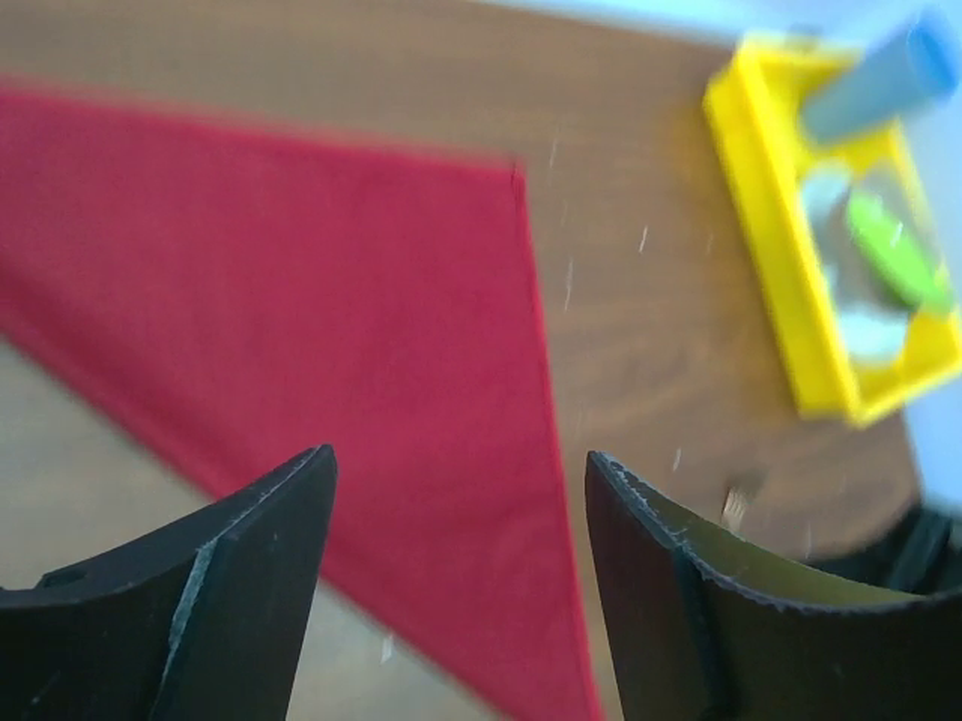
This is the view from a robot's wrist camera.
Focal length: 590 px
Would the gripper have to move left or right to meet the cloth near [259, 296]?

left

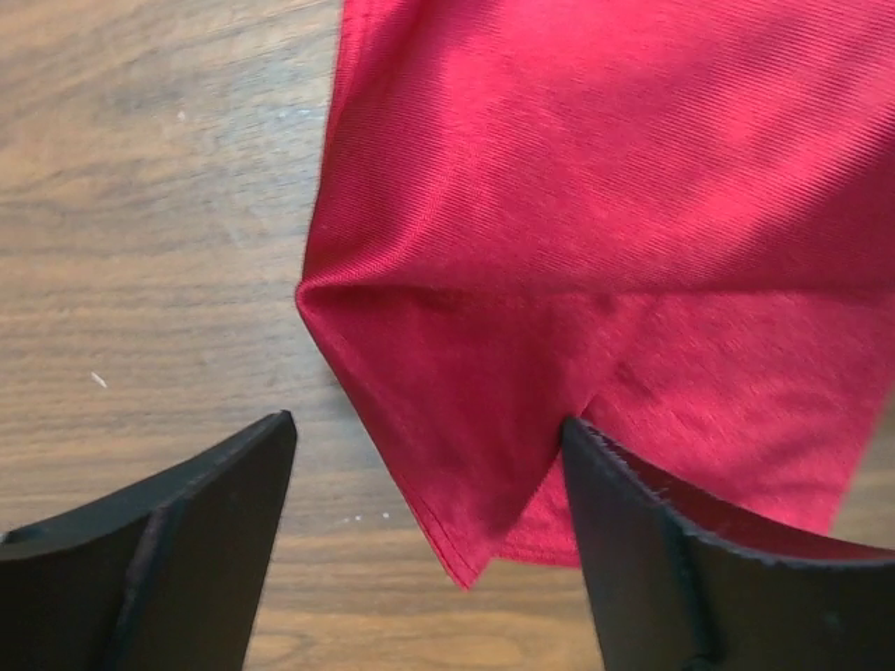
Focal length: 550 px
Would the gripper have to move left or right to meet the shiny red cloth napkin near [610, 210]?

right

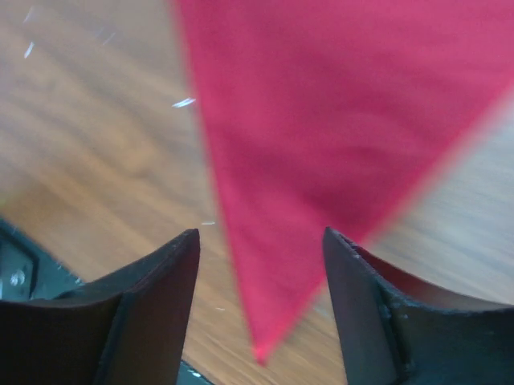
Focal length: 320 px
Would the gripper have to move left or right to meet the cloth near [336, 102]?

right

